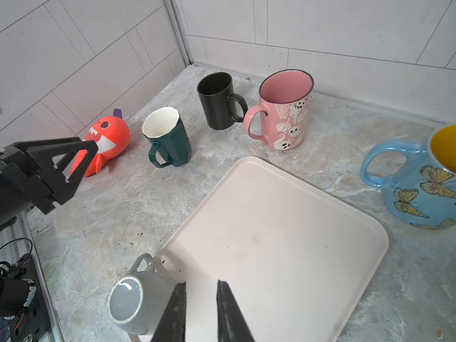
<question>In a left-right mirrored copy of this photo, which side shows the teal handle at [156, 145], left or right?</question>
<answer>Right.</answer>
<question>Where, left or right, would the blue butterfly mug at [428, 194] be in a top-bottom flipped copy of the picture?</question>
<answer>Right.</answer>
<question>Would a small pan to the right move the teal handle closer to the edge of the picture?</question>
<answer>Yes.</answer>
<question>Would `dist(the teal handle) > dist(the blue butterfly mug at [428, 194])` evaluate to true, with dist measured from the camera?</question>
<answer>Yes.</answer>
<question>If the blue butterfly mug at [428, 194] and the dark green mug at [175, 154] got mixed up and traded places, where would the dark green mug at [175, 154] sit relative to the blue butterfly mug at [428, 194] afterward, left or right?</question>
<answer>Right.</answer>
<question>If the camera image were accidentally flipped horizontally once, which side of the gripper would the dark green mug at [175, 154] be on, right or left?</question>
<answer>Right.</answer>
